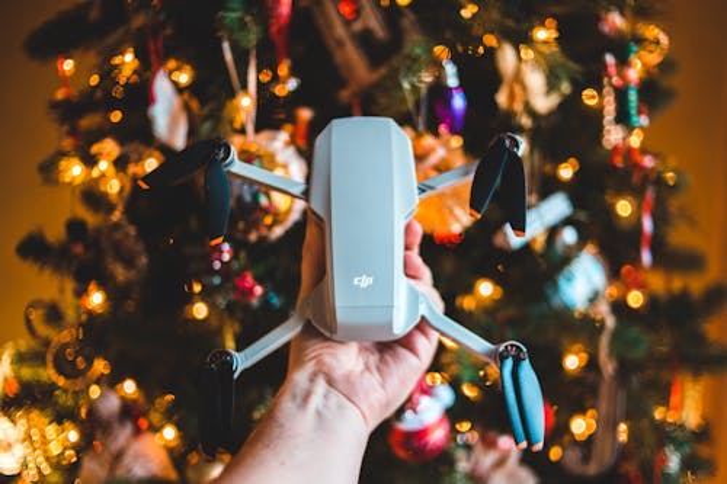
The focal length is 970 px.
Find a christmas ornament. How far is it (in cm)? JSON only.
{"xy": [448, 199], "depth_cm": 81.6}
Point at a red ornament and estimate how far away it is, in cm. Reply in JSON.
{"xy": [422, 423], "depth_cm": 84.1}
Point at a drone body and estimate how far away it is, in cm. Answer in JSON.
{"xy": [364, 255], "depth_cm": 64.1}
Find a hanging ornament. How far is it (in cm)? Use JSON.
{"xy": [165, 98], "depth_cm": 80.5}
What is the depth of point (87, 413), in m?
0.849
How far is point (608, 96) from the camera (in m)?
0.934
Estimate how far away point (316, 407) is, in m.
0.690
